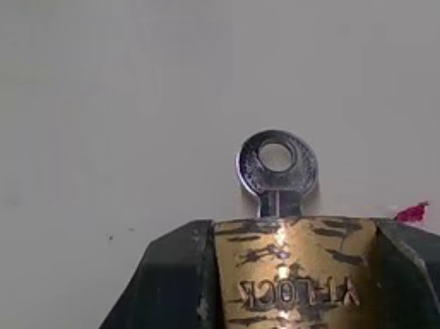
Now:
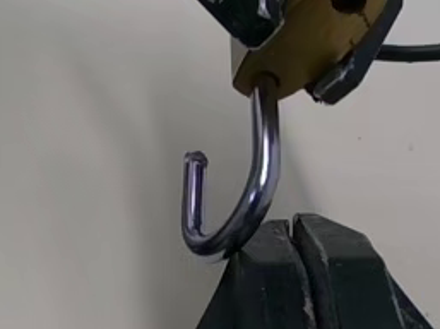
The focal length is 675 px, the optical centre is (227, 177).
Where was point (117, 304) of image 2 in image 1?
out of view
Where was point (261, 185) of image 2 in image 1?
moved
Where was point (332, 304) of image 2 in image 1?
on the gripper
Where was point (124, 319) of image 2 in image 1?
out of view
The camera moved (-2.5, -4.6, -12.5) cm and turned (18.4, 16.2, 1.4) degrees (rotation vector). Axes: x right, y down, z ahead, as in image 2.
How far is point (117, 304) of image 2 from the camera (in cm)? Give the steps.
Match in image 1: out of view, so can't triangulate
Depth ≈ 24.6 cm
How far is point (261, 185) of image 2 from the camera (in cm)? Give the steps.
Match in image 1: it moved, so can't triangulate
Depth ≈ 9.2 cm
